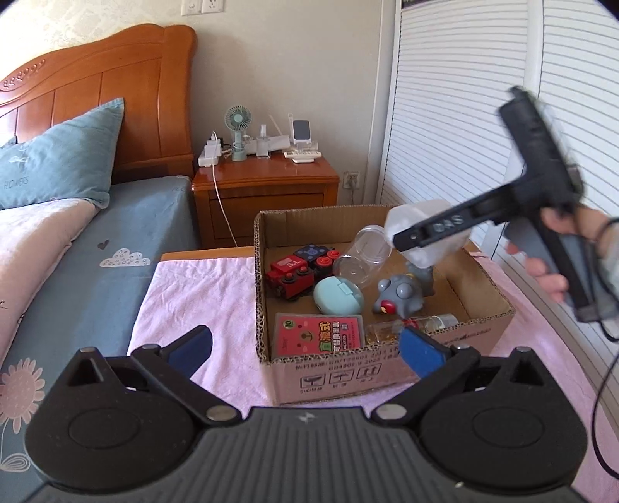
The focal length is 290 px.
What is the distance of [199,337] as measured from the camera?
0.408 feet

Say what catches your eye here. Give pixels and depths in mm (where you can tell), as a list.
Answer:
- clear jar (363, 257)
- cardboard box (390, 373): 237 mm
- card pack (319, 335): 268 mm
- wooden nightstand (267, 197): 898 mm
- teal round case (338, 296): 305 mm
- bed (96, 248): 571 mm

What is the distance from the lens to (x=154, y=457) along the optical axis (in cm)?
4.1

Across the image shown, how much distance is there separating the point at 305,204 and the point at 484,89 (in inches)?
26.71

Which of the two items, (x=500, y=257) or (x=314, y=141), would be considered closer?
(x=500, y=257)

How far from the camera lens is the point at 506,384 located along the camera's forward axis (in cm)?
6.2

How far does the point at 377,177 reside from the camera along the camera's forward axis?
4.401 feet

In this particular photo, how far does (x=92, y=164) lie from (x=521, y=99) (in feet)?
3.29

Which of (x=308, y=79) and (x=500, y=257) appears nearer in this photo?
(x=500, y=257)

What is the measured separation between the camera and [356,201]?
4.670 ft

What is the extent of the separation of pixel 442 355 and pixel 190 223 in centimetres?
87.7

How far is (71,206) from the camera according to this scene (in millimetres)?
585

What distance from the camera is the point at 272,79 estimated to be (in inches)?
39.79

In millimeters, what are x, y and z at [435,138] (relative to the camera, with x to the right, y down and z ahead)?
(446, -421, 862)

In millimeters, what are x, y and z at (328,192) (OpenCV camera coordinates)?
(74, -224, 932)

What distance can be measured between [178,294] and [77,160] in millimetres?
710

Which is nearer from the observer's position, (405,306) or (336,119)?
(405,306)

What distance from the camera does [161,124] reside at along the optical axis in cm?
85.0
